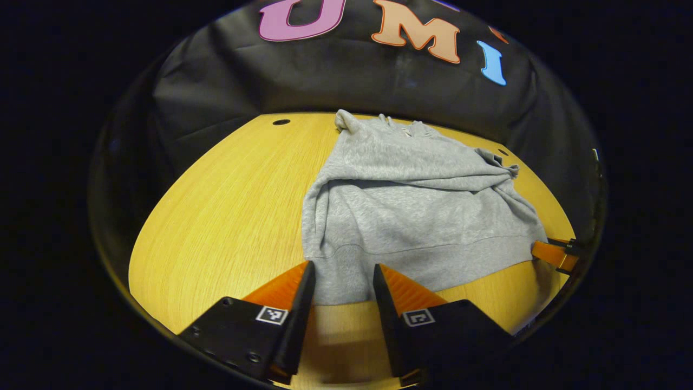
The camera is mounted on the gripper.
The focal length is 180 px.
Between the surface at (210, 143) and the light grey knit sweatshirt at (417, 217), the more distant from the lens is the surface at (210, 143).
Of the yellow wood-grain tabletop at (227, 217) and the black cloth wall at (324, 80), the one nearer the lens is the yellow wood-grain tabletop.
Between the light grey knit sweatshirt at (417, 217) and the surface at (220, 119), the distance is 66 cm.
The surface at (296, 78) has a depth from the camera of 40 cm.
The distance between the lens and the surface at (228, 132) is 47 cm.
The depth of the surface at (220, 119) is 42 cm.
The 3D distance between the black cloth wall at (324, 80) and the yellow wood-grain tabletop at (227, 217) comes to 50 cm.
